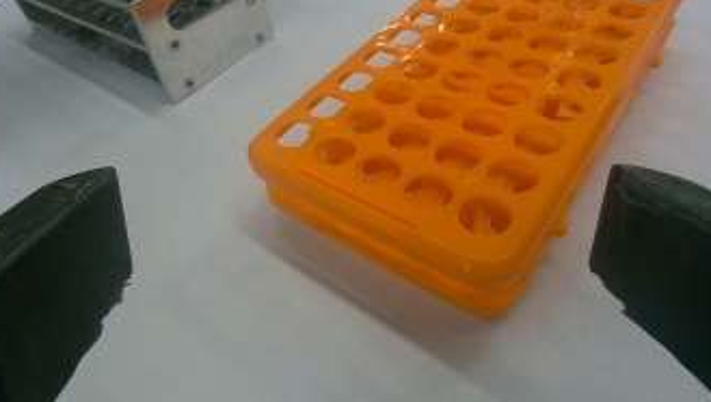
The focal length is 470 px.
The camera sees the metal tube rack seen at (137, 1) at a depth of 26.8 cm.
Ranking the spot at (686, 94) and the orange plastic tube rack seen at (474, 109) by depth, the farther comes out as the spot at (686, 94).
The direct distance between the orange plastic tube rack seen at (474, 109) and the spot at (686, 94) works out to 15.1 cm.
The picture puts the spot at (426, 215) at a depth of 16.8 cm.
